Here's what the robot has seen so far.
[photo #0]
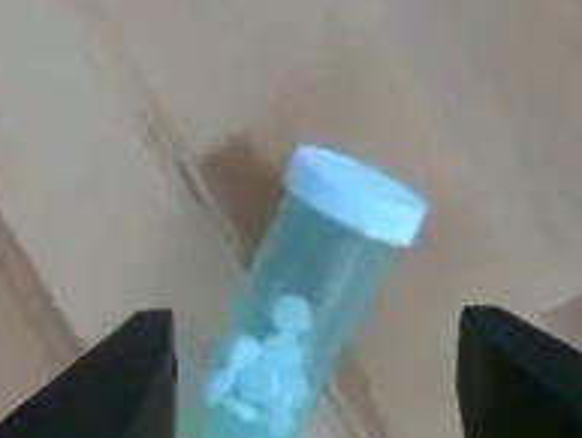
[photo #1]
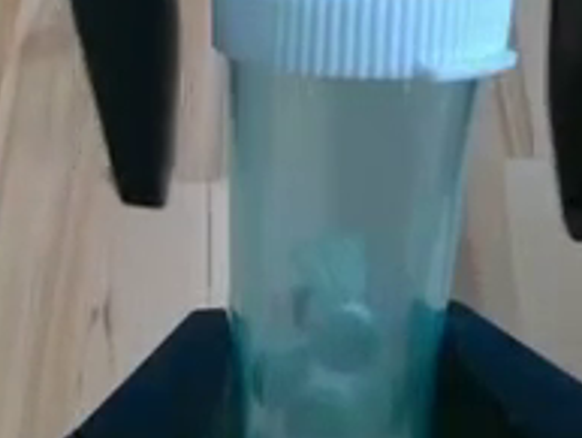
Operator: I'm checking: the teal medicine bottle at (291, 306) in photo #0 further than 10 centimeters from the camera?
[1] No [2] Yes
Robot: 2
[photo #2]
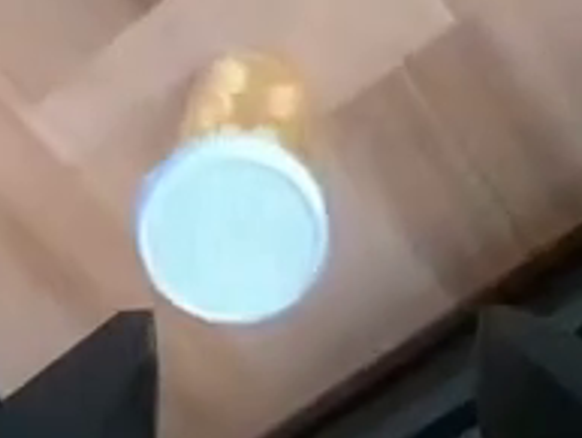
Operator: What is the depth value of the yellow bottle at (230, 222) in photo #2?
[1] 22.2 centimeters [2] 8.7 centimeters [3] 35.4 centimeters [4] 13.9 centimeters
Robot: 4
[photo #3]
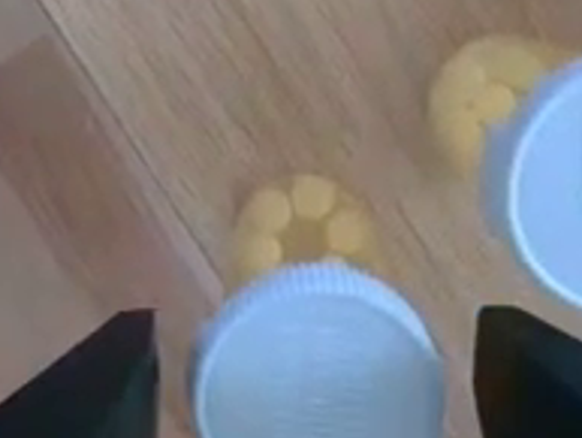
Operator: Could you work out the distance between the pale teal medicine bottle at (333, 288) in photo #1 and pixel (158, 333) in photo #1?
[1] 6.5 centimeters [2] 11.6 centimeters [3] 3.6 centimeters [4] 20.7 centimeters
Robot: 4
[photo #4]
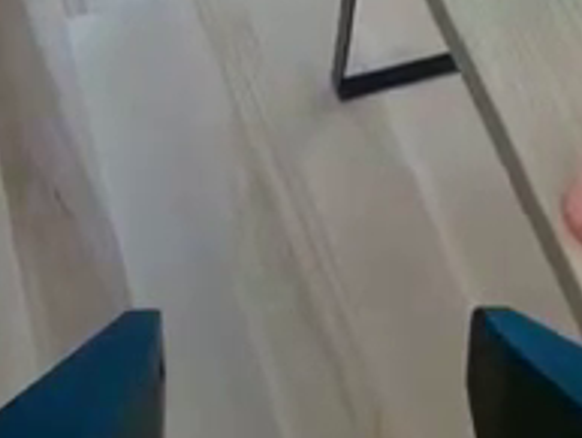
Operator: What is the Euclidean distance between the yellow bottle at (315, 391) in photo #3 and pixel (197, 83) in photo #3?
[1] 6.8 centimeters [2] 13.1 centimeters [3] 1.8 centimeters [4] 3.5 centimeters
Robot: 1
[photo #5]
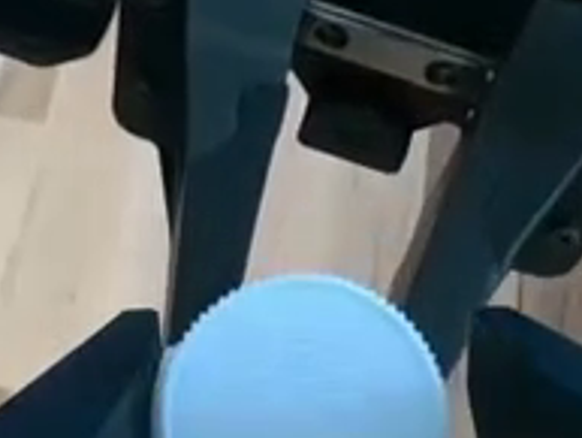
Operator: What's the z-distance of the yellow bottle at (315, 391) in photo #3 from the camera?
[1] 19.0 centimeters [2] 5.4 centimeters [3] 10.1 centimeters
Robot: 3
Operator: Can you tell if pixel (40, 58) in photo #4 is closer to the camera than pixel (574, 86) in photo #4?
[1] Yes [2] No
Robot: 2
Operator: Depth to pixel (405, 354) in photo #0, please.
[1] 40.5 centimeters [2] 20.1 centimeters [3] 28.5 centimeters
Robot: 2
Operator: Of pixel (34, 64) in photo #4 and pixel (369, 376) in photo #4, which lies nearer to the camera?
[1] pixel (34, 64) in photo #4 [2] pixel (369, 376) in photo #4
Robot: 2
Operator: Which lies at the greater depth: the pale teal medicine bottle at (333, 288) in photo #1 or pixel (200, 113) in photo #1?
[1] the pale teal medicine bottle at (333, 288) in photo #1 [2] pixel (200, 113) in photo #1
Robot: 2
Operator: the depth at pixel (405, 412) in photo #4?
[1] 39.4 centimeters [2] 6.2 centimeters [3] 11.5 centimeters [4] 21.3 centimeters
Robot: 1
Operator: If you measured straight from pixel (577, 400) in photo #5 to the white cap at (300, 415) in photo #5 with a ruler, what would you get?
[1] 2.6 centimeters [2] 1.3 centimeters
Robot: 1
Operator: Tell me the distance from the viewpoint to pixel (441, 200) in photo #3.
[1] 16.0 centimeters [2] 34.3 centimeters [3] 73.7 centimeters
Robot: 1
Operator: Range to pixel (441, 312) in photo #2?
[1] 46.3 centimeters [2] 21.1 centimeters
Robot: 2
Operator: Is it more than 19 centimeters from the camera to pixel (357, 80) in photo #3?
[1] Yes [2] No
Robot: 2
